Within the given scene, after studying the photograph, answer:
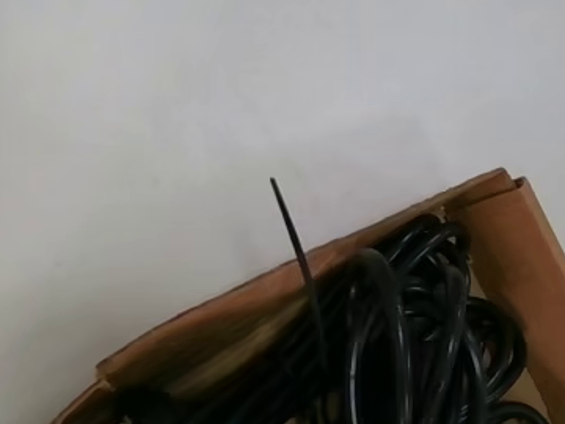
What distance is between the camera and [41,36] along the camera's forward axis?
9.34 inches

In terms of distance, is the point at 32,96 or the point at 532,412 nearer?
the point at 32,96

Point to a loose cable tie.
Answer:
(298,259)

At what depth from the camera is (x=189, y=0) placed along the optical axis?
0.871ft

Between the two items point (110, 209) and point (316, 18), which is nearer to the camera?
point (110, 209)

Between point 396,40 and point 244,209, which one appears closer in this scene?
point 244,209

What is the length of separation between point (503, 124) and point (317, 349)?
0.586ft

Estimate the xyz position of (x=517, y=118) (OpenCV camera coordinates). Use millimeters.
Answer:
(129, -52, 333)

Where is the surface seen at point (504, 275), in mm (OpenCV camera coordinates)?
(104, 30, 279)

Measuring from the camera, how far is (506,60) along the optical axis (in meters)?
0.339

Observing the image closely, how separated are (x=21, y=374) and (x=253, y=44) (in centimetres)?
15.9

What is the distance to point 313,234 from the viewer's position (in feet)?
0.869

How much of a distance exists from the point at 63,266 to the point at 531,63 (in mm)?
272

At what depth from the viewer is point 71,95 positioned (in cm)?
23.7

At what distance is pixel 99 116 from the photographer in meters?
0.239

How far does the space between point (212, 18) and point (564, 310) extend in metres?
0.196

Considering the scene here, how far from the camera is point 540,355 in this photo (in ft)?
0.921

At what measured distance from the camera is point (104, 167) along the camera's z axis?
236mm
